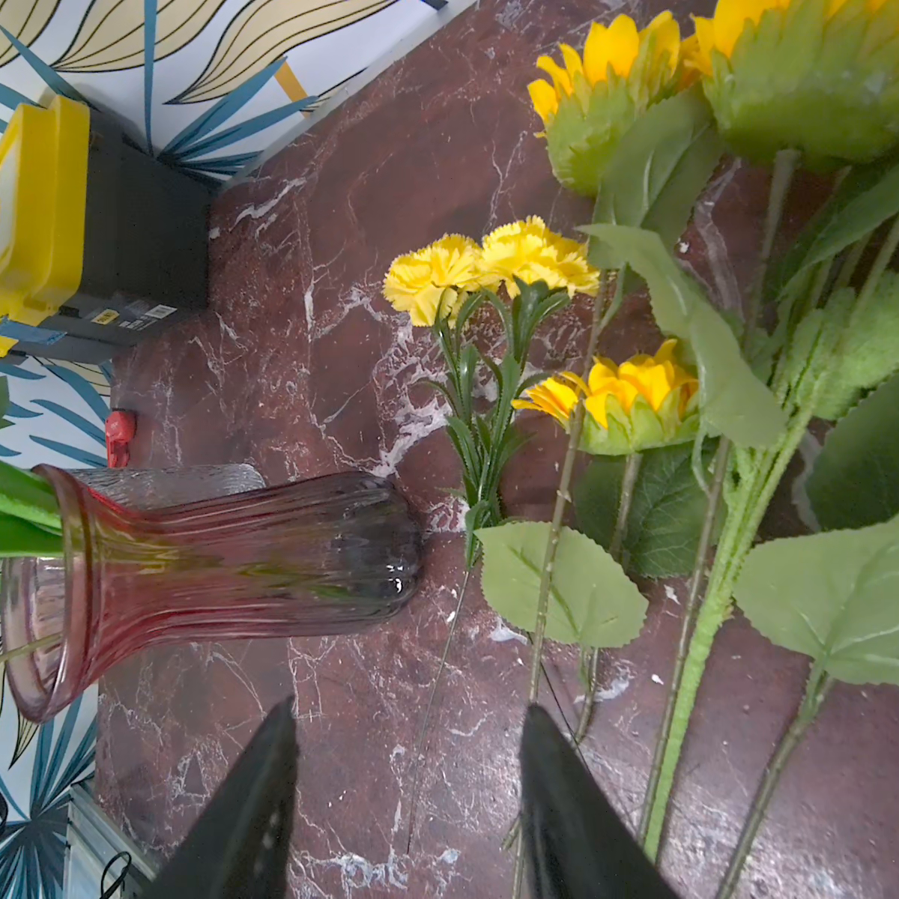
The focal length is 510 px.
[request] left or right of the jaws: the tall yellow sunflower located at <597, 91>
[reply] right
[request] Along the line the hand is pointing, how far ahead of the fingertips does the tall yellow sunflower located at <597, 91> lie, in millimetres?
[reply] 205 mm
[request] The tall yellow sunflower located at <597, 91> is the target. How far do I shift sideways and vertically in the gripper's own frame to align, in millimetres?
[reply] right 85 mm and up 118 mm
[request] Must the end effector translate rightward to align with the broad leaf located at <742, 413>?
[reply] yes
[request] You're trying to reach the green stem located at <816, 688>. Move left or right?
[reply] right
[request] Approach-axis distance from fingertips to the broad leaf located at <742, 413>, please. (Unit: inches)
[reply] 4.3 in
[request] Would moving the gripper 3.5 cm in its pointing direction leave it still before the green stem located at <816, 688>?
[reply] yes
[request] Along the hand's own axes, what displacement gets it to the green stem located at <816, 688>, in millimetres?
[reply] right 167 mm, down 86 mm and forward 80 mm
